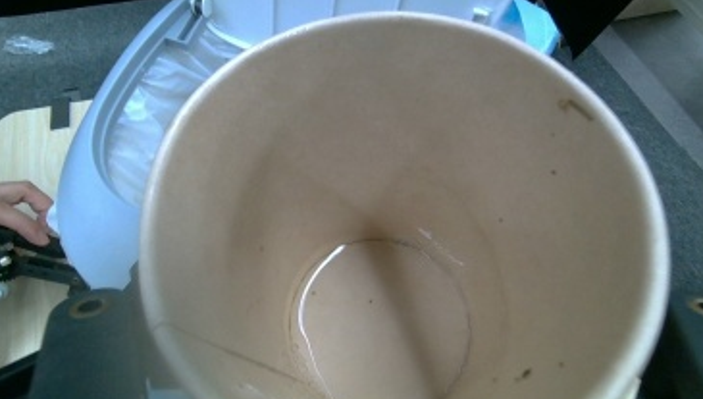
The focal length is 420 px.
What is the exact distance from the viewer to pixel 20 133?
453mm

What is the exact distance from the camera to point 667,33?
164.0cm

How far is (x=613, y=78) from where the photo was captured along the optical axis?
1503mm

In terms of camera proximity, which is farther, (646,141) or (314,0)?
(646,141)

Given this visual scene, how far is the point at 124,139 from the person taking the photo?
20.1 cm

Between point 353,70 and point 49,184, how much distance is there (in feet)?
1.48

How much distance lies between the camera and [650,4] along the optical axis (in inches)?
63.69

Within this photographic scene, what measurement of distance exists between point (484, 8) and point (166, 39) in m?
0.16

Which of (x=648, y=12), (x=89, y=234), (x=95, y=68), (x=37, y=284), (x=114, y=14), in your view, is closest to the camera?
(x=89, y=234)

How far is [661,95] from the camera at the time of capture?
1.49 meters

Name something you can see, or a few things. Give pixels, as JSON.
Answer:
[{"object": "cup", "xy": [405, 222]}]

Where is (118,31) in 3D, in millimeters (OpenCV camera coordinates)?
(-805, -579, 1385)

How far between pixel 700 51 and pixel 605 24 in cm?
75.8

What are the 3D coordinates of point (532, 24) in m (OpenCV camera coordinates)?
(0.094, -0.092, 0.221)

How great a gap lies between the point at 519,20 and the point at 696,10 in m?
1.53

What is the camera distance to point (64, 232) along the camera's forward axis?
16.0cm

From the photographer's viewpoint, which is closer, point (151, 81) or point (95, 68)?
point (151, 81)

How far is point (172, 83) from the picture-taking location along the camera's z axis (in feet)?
0.74
